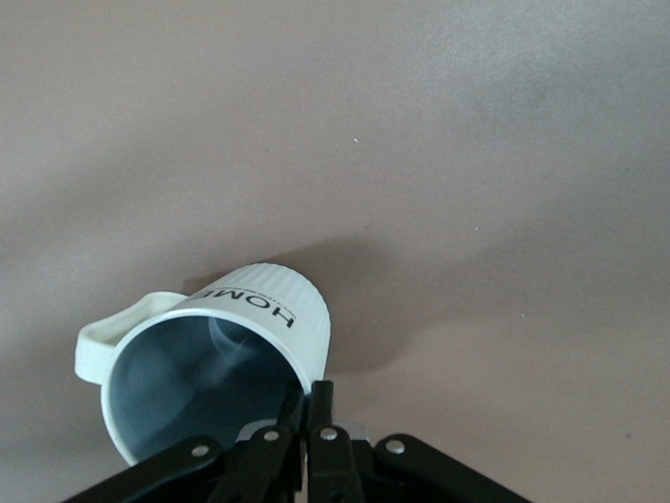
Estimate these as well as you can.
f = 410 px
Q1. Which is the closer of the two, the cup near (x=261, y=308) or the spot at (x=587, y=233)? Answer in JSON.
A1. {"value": "cup near (x=261, y=308)"}

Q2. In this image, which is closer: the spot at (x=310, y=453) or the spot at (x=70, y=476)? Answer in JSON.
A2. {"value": "spot at (x=310, y=453)"}

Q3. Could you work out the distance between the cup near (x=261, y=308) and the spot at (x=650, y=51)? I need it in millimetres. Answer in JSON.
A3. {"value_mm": 229}

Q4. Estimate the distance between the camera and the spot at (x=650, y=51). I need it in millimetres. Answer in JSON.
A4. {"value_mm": 203}

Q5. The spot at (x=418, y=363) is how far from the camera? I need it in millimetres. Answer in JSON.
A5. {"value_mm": 251}

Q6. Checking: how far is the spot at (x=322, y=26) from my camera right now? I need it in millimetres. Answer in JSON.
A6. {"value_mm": 214}

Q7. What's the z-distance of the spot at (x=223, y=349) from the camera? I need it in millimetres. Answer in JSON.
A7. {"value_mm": 225}

